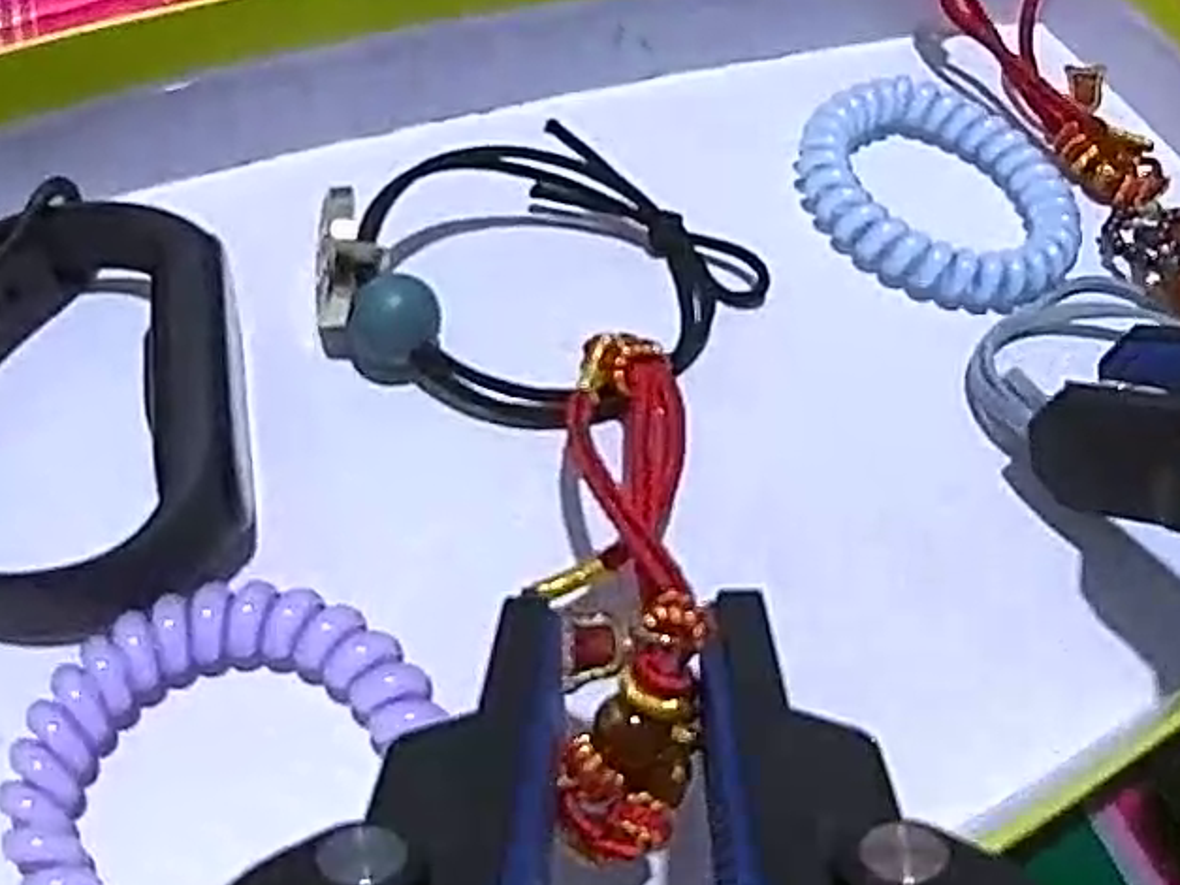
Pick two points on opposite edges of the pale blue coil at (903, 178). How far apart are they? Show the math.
Actual size: about 5.4 cm
Edge pixels: (806, 130), (1071, 262)
Size in the image = sqrt((1071 - 806)^2 + (262 - 130)^2) = 296 px
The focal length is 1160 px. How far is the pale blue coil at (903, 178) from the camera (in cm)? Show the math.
Depth = focal length * actual size / size in the image = 1160 * 5.4 / 296 = 21.2 cm
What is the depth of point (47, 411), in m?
0.15
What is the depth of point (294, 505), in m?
0.15
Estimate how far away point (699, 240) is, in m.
0.19
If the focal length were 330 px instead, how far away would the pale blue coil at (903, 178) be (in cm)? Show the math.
Depth = focal length * actual size / size in the image = 330 * 5.4 / 296 = 6.0 cm
